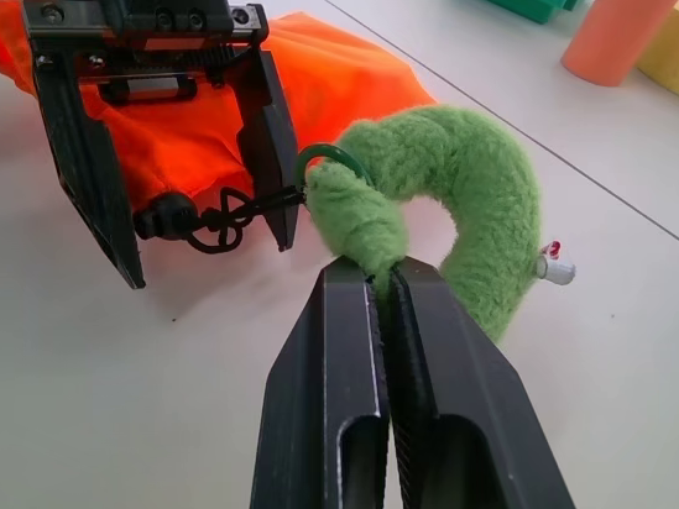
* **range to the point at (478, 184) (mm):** 111
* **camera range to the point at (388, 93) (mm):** 239
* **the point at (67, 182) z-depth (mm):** 135
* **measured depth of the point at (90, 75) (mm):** 150
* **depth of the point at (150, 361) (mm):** 159
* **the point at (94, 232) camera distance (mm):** 140
